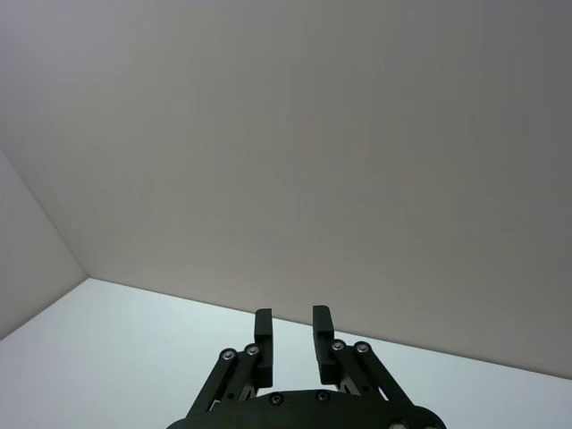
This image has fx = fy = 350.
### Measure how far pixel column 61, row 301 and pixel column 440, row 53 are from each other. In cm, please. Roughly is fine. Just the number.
81

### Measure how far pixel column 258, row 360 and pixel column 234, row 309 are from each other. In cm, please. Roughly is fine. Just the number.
44

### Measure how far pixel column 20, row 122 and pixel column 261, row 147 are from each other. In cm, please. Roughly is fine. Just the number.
49

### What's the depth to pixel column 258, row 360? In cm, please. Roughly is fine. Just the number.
15

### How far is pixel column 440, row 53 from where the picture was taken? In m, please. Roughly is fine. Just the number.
0.24

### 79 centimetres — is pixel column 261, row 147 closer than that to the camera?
Yep

